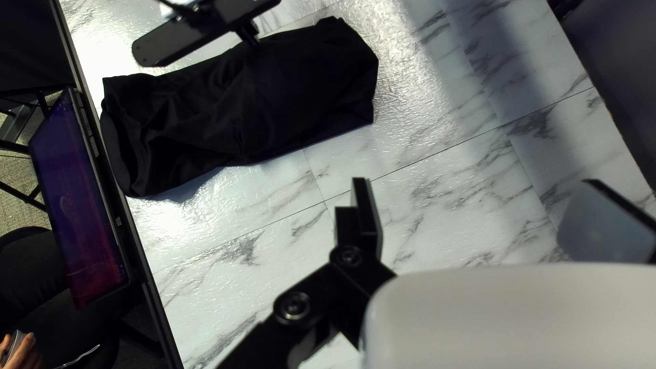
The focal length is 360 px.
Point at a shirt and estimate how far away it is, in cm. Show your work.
Location: (240, 110)
Edge pixels: (105, 143), (377, 69)
Size in pixels = √((377 − 105)² + (143 − 69)²) = 282 px
Actual size ≈ 45.9 cm
Distance = focal length × actual size ÷ size in pixels = 360 × 45.9 ÷ 282 = 58.6 cm
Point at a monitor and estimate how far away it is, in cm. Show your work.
Location: (78, 205)
Edge pixels: (50, 114), (103, 296)
Size in pixels = √((103 − 50)² + (296 − 114)²) = 190 px
Actual size ≈ 33.7 cm
Distance = focal length × actual size ÷ size in pixels = 360 × 33.7 ÷ 190 = 63.9 cm
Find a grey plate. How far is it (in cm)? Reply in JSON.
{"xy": [601, 226], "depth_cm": 12.8}
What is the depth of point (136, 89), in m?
0.57
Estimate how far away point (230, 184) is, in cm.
59.5
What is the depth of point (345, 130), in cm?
58.6
